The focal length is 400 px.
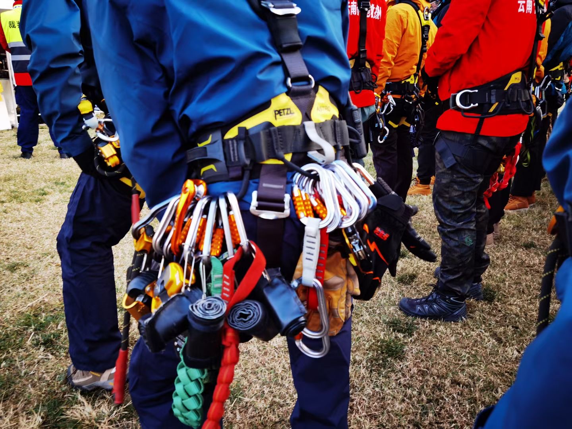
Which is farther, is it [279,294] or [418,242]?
[418,242]

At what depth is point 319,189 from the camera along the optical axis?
124 centimetres

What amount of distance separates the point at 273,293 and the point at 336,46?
802mm

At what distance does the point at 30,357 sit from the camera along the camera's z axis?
260cm

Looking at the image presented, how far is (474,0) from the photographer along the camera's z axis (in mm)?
2396

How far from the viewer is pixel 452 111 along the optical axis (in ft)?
8.97

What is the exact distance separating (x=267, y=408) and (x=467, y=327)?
5.19 feet

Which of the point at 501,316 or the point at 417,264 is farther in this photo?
the point at 417,264

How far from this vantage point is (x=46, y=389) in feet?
7.81

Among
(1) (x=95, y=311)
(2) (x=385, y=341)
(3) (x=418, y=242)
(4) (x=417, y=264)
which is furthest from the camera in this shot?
(4) (x=417, y=264)

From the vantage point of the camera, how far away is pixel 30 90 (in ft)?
25.7

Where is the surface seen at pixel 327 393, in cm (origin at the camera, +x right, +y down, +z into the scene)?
(15, 65, 146)

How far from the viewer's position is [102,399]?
91.5 inches

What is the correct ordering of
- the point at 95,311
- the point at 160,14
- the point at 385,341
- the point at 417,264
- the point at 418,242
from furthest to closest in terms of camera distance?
the point at 417,264, the point at 385,341, the point at 95,311, the point at 418,242, the point at 160,14

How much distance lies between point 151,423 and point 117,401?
0.17 metres

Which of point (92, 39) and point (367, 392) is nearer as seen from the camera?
point (92, 39)

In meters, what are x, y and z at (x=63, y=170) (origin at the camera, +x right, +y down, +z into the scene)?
(-3.82, -0.75, 6.93)

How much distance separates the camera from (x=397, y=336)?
9.30 ft

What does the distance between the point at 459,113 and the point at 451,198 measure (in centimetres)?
57

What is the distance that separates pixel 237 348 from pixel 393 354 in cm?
180

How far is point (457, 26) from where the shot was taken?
250 centimetres

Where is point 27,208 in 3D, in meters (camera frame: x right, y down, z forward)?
(-3.32, -0.08, 5.20)

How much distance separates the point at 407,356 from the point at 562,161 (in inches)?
90.1
